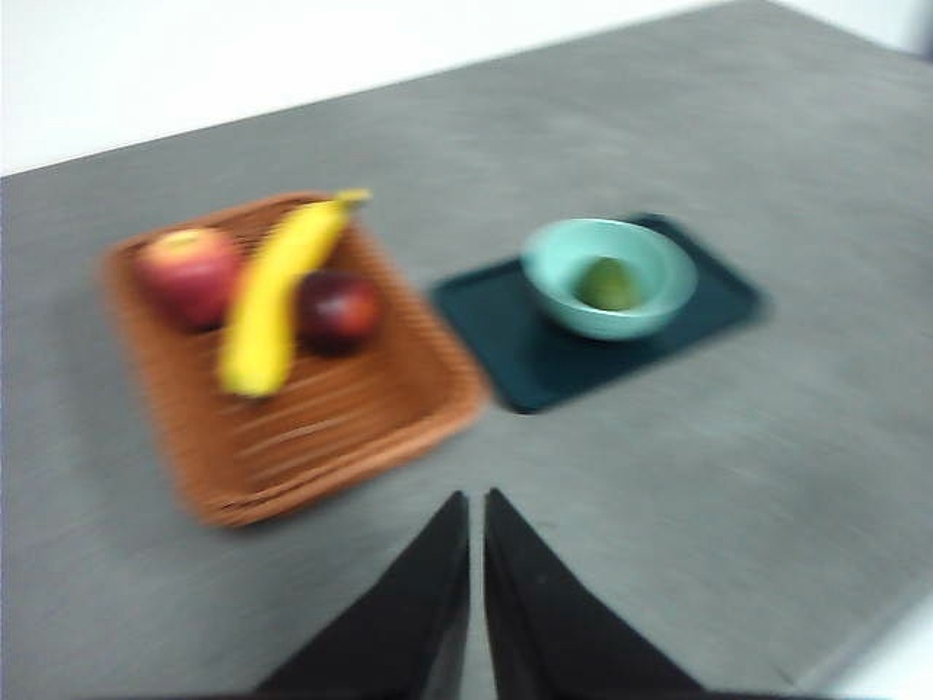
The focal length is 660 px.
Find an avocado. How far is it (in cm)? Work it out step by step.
Pixel: (607, 288)
Edges: (578, 283), (634, 283)
Apparent size = 634 − 578 = 56 px
Physical size ≈ 4.5 cm
Depth = focal length × physical size / apparent size = 660 × 4.5 / 56 = 53.0 cm
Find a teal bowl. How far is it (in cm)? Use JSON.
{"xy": [559, 254], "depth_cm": 56.6}
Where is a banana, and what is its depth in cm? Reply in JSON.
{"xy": [257, 343], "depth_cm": 48.0}
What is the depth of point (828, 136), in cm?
80.0
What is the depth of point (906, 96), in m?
0.877
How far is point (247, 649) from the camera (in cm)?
38.0
